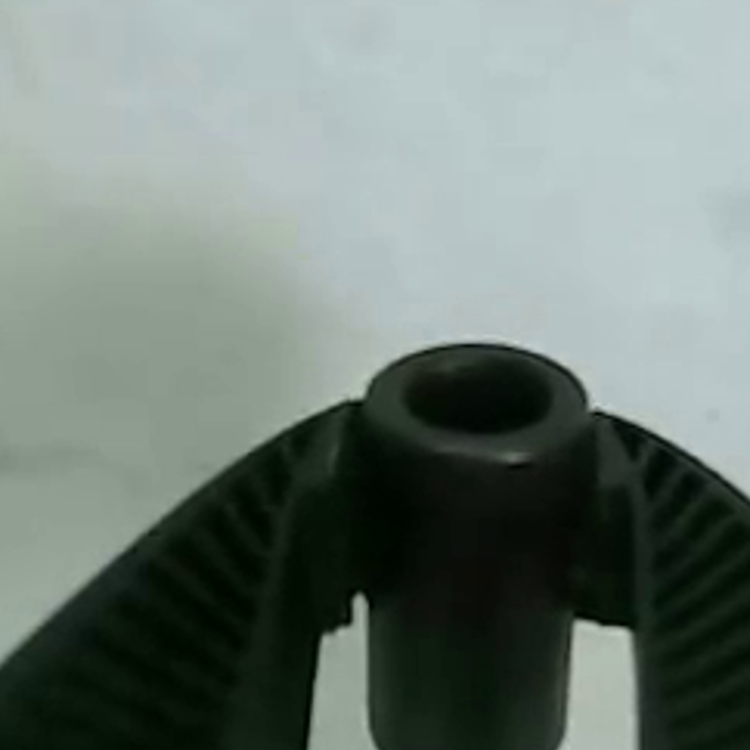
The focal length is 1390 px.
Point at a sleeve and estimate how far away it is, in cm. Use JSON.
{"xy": [469, 596], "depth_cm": 11.6}
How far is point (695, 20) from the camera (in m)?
0.16
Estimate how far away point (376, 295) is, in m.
0.15
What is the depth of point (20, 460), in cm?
14.8
